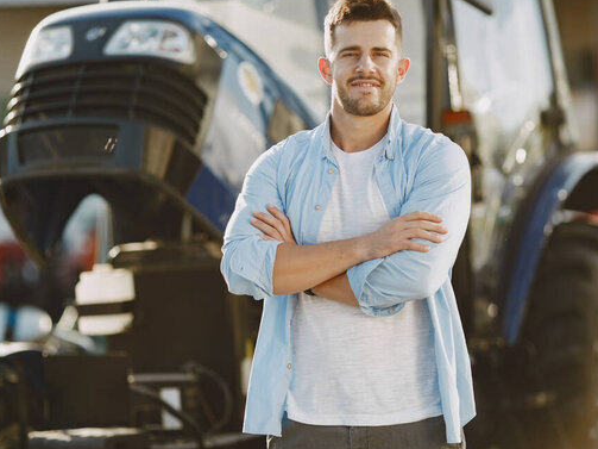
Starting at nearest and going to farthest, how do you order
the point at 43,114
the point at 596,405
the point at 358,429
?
the point at 358,429 < the point at 43,114 < the point at 596,405

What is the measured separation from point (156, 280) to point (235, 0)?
112 centimetres

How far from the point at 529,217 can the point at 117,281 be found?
1714mm

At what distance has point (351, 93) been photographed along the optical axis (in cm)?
264

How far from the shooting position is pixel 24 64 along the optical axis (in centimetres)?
391

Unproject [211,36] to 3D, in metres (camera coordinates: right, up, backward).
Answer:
(-0.28, 0.59, -3.89)

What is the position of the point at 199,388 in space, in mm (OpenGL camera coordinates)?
(-349, -574, -4313)

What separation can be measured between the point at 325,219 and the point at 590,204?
11.5 ft

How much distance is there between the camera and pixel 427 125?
4.25 m

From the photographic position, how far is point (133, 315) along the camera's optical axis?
4385 mm

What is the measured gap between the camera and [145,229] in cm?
433

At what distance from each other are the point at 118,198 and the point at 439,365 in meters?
1.71

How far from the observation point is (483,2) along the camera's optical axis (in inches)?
156

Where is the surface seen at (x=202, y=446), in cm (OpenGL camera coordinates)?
(-31, -72, -403)

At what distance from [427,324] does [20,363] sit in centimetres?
208

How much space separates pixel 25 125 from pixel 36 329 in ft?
11.6

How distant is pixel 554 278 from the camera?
4941mm

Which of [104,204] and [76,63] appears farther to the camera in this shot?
[104,204]

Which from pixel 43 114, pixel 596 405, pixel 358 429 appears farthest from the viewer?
pixel 596 405

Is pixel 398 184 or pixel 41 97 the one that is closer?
pixel 398 184

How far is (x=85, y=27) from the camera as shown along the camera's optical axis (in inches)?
151

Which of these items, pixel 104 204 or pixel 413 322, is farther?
pixel 104 204

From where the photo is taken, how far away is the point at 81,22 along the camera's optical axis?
387 centimetres
